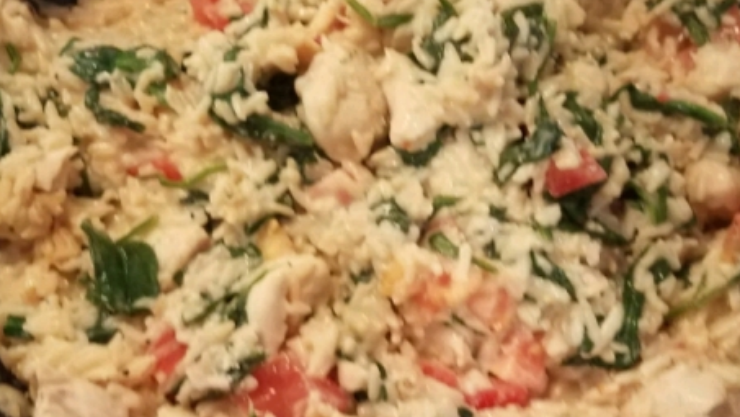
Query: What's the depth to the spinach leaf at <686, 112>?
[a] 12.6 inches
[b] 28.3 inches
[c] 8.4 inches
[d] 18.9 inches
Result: [d] 18.9 inches
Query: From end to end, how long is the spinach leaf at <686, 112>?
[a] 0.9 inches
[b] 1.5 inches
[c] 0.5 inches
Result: [b] 1.5 inches
